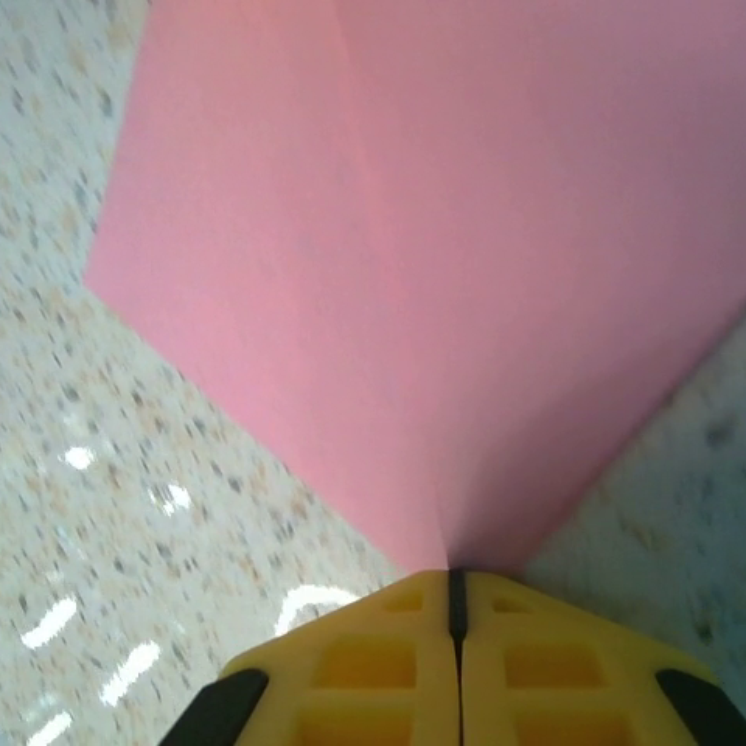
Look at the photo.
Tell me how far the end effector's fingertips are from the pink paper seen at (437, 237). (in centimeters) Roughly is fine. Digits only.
5
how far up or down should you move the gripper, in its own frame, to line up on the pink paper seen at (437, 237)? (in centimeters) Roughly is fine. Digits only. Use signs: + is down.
-5
